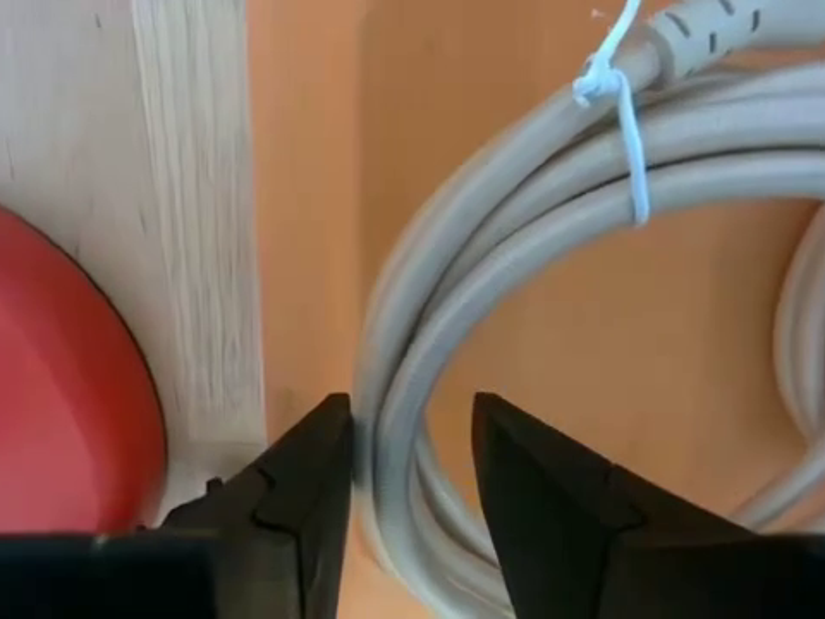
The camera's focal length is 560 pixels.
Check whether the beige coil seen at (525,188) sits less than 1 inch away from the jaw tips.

No

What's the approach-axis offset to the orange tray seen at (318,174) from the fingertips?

4 centimeters

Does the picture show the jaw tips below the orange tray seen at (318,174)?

Yes

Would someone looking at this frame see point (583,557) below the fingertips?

Yes

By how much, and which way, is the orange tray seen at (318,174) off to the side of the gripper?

Left by 2 centimeters

